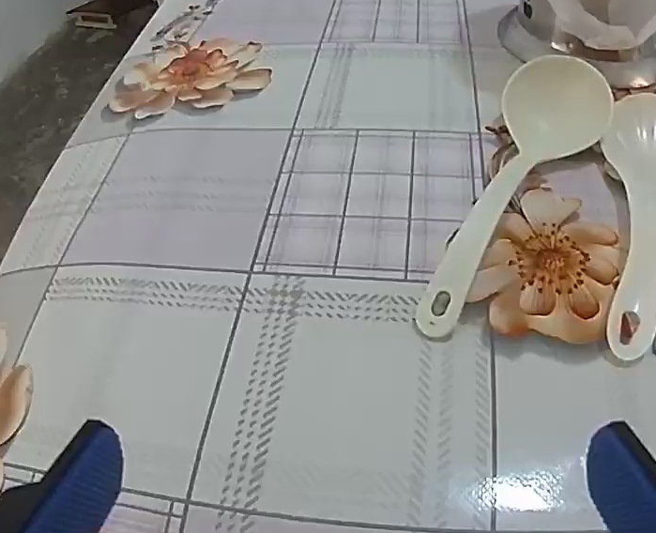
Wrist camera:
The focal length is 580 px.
Would you say point (241, 497) or the flowered tablecloth at pixel (254, 223) is farther from the camera?
Answer:
the flowered tablecloth at pixel (254, 223)
what depth is point (16, 281) at
Answer:
25.5 cm
How far is the round-bowled ladle at pixel (536, 148) from me, looking through this camera?
Answer:
26.4 cm
Which object has the greater depth, the scalloped rice paddle at pixel (644, 195) or point (86, 32)?
Answer:
point (86, 32)
